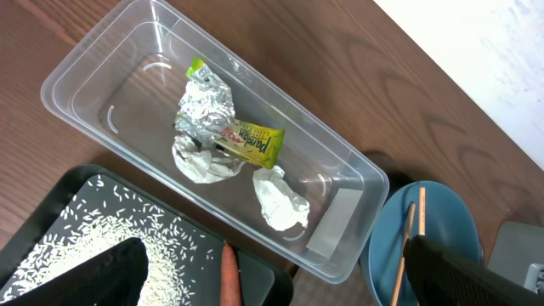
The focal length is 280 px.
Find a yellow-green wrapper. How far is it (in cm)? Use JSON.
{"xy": [252, 140], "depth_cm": 32.2}
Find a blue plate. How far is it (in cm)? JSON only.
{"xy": [450, 226], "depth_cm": 42.8}
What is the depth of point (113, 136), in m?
0.308
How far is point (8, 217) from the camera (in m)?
0.271
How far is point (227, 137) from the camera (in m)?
0.312
